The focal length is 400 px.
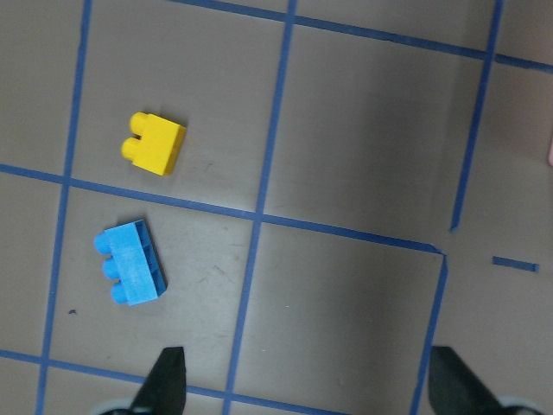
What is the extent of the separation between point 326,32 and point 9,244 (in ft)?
1.513

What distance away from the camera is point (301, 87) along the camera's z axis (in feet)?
1.548

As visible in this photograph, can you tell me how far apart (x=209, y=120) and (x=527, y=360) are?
500mm

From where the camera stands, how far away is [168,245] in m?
0.495

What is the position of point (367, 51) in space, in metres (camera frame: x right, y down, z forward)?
(0.104, -0.184, 0.467)

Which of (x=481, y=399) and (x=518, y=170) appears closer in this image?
(x=481, y=399)

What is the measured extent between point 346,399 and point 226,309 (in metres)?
0.193

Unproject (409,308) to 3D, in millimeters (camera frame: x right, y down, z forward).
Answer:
(164, 124, 502)

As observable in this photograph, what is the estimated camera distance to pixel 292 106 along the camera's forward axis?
0.474 meters

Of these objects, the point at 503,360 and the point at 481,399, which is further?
the point at 503,360

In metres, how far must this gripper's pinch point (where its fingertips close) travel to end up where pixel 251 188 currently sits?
0.339

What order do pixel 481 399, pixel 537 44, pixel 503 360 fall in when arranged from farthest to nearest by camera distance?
pixel 503 360 > pixel 537 44 > pixel 481 399

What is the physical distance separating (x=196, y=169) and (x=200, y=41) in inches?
5.85

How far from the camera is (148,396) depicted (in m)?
0.113

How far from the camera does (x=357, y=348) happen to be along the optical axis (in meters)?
0.508

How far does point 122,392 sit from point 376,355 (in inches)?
12.95

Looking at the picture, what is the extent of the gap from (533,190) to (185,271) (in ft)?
1.434

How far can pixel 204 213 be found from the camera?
0.490 meters

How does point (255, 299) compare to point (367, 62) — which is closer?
point (367, 62)

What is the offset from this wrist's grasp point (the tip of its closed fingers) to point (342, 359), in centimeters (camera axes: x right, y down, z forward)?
(6.9, 13.3, 35.0)

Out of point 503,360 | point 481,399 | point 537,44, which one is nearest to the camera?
point 481,399

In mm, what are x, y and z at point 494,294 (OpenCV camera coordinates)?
(270, 106, 500)

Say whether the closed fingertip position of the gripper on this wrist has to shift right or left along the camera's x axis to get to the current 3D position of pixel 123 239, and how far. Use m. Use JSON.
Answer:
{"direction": "left", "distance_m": 0.191}

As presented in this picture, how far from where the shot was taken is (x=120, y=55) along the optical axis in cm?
46.9

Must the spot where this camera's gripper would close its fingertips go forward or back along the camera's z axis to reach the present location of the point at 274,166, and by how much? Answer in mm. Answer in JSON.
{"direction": "forward", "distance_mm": 322}

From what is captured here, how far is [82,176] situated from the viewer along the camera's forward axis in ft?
1.590

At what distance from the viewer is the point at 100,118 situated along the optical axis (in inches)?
18.77
